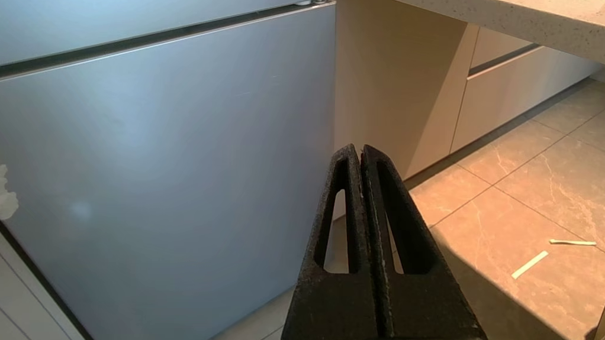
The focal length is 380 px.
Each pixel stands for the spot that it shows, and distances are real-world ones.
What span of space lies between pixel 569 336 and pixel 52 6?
1310mm

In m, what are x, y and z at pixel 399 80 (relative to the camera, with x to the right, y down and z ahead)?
(0.270, -0.249, 1.059)

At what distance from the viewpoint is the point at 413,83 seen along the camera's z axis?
1.102 meters

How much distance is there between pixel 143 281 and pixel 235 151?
32.0 centimetres

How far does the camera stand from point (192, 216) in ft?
2.534

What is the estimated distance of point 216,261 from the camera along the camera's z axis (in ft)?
2.885

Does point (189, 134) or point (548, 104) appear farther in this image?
point (548, 104)

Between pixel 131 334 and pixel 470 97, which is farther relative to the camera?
pixel 470 97

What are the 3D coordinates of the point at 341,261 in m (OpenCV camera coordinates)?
(0.119, 0.281, 1.189)

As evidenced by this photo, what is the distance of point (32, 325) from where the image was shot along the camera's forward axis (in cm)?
79.0

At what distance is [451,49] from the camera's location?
1.127 m

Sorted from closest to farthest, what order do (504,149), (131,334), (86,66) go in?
(86,66), (131,334), (504,149)

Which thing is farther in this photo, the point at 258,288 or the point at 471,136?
the point at 471,136

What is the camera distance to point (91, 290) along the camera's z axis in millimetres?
727

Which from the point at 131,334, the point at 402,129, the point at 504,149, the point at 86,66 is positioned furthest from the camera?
the point at 504,149

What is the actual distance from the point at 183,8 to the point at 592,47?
21.11 inches

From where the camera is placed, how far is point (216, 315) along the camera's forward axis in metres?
0.981

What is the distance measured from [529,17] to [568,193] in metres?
1.194

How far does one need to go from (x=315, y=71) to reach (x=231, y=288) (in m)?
0.562

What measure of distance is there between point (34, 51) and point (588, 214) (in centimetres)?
160.3

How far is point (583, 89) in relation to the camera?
1958mm

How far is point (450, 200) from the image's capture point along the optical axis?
1403mm

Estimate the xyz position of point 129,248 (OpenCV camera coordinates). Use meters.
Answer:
(-0.317, 0.143, 0.727)
